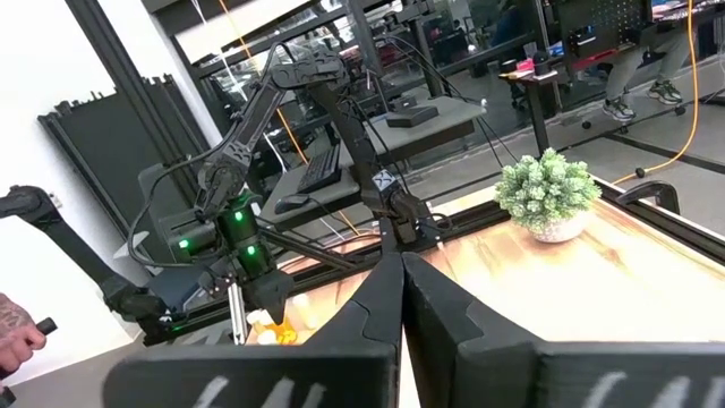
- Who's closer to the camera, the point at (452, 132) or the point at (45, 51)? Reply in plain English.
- The point at (452, 132), by the look of it.
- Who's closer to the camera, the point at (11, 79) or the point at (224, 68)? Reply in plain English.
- The point at (11, 79), by the look of it.
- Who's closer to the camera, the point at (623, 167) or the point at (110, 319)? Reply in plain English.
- The point at (623, 167), by the look of it.
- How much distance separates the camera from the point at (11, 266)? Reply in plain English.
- It's 2.47 metres away.
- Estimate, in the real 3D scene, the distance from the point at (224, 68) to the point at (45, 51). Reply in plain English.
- Just about 1.31 metres.
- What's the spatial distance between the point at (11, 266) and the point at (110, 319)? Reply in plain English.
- It comes to 0.70 metres.
